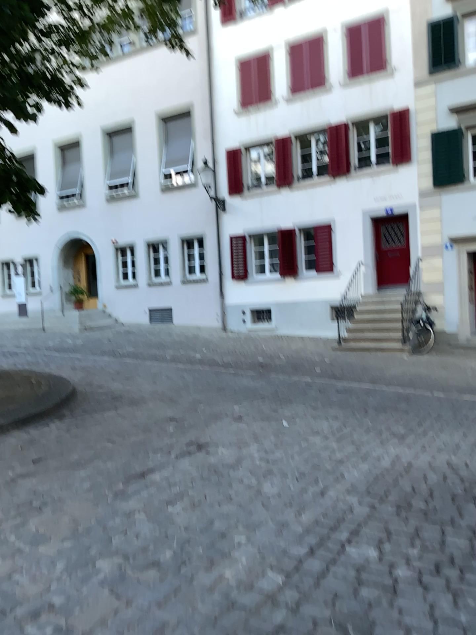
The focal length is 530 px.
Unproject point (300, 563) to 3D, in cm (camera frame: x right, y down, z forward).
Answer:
(32, 127, 266)

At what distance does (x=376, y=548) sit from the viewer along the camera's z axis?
2842 mm

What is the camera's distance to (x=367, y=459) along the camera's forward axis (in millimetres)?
4473

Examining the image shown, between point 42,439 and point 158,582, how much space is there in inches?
107

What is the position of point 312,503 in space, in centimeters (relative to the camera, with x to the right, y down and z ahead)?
(49, 127, 347)

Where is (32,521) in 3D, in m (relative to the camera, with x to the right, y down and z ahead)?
(-1.20, 1.23, 3.11)

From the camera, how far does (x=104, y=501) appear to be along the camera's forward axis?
135 inches

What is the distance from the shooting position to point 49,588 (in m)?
2.39

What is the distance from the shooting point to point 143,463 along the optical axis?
4.17 metres

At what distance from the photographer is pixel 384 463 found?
4.34 m

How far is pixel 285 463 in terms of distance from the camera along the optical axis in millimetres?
4293

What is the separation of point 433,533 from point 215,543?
1.26 m

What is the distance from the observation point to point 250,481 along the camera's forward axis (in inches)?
152

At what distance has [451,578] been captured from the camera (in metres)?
2.54
